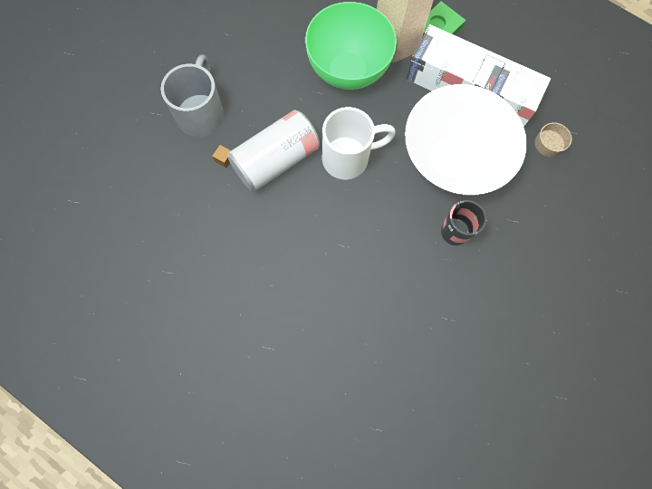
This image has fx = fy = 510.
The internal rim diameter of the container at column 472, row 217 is 0.04m.
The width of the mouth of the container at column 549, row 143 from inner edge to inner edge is 0.05m.
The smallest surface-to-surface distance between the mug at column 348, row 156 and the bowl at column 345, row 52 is 0.05m.
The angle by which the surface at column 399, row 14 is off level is 89°.
